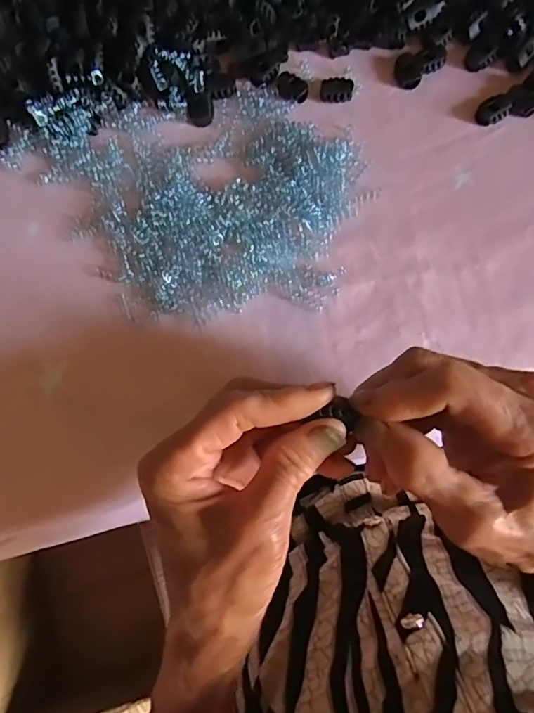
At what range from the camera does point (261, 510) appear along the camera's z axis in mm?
197

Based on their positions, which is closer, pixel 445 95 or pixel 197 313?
pixel 197 313

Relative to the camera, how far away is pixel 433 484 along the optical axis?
19.4 centimetres

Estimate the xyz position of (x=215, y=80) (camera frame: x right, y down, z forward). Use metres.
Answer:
(-0.035, -0.189, 0.338)

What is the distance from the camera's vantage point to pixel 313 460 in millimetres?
209

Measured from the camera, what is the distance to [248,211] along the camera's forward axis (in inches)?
12.26

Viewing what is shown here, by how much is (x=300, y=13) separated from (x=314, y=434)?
0.989 ft

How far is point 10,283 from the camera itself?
309 millimetres

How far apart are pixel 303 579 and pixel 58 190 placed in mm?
305

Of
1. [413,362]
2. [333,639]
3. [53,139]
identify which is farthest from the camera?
[53,139]

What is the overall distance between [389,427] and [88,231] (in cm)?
22.6

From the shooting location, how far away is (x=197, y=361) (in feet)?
0.981

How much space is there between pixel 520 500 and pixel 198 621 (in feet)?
0.447

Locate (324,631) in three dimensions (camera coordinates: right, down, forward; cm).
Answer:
(3.4, 16.2, 29.1)

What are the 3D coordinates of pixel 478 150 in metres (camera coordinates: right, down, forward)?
(0.141, -0.137, 0.328)

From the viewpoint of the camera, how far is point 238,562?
0.192 m

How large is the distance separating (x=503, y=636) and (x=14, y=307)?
1.102 ft

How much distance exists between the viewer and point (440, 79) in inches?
13.36

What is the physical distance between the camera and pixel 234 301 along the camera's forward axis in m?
0.303

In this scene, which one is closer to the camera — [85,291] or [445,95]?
[85,291]

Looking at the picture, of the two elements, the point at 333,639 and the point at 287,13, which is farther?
the point at 287,13

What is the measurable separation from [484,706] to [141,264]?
296mm

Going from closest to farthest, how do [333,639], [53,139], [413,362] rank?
1. [413,362]
2. [333,639]
3. [53,139]
